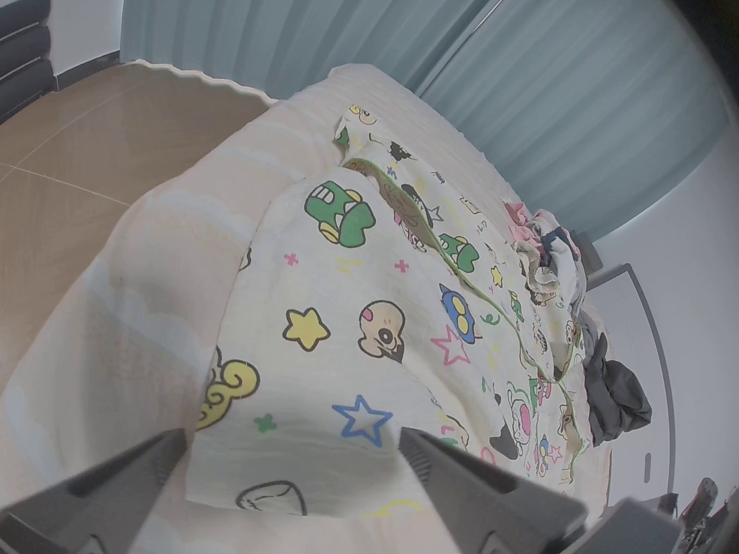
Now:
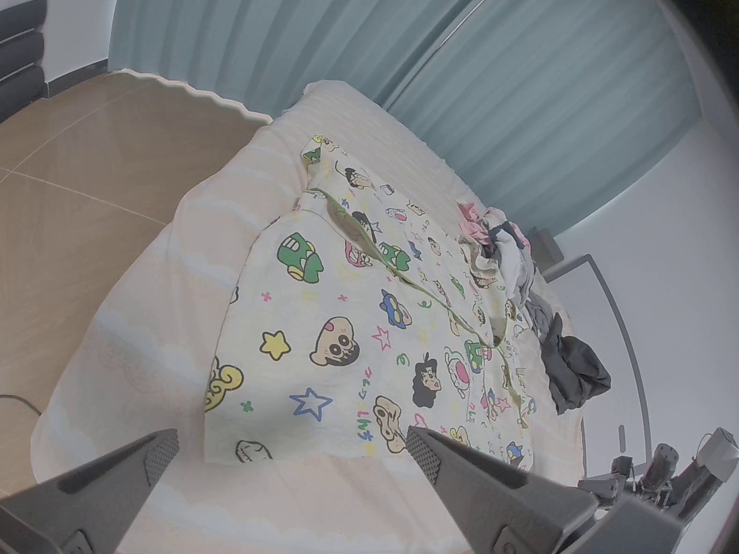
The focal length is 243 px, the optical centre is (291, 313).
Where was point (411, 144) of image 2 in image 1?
[449, 133]
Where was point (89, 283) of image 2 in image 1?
hidden
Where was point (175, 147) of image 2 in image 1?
[187, 137]
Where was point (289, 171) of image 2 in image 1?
[305, 150]
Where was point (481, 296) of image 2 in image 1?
[539, 316]
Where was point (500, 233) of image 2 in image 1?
[555, 241]
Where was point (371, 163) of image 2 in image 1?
[412, 146]
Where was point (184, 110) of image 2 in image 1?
[200, 99]
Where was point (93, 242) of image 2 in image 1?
[91, 242]
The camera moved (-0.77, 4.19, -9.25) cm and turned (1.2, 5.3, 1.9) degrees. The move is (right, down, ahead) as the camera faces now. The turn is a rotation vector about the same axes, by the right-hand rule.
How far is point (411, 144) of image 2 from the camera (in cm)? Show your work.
In image 1: (449, 133)
Lens distortion: too large to triangulate
Estimated depth ≈ 77.3 cm
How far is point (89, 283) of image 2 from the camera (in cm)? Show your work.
In image 1: hidden, so can't triangulate
Estimated depth ≈ 50.1 cm
